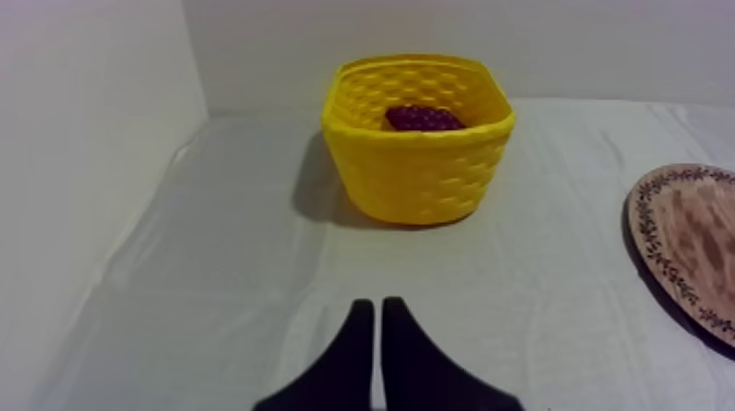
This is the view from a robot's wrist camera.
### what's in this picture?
A yellow woven-look basket with something dark purple and bumpy inside sits on a white surface, with part of a round patterned plate or board at the right and dark gripper fingers at the bottom.

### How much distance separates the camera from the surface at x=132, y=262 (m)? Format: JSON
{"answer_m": 0.440}

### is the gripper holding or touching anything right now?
No, the gripper fingers are empty and not touching any object.

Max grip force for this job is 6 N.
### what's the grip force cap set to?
The grip force cap is 6 N.

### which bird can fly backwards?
The hummingbird

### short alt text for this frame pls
Yellow basket and round plate on white surface

